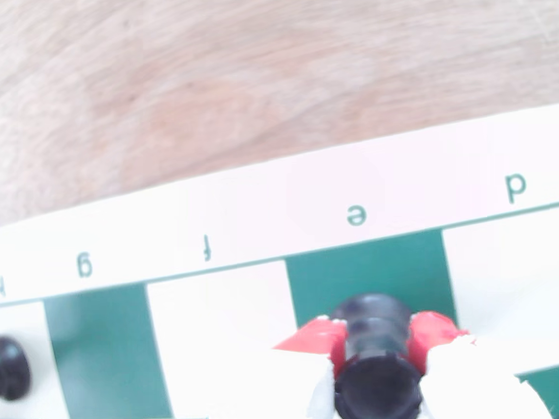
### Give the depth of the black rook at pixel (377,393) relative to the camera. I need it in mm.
104 mm

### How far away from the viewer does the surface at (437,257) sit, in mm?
135 mm

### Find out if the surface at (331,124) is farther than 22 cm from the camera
Nope

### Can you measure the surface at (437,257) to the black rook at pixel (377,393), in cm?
4.3 cm

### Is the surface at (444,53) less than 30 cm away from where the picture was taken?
Yep

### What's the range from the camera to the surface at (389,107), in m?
0.141 m

